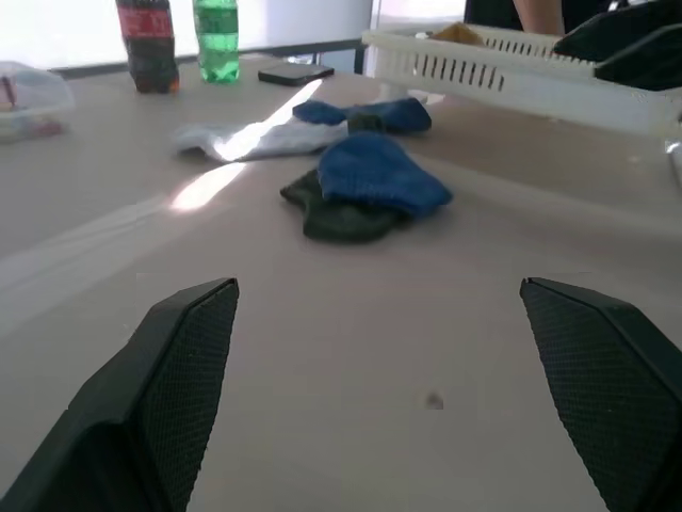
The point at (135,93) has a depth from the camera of 56.4 cm.
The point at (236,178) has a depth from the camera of 34.6 cm.
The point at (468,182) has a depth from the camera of 37.6 cm.
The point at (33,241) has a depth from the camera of 25.5 cm.
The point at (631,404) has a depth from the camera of 6.5 cm.
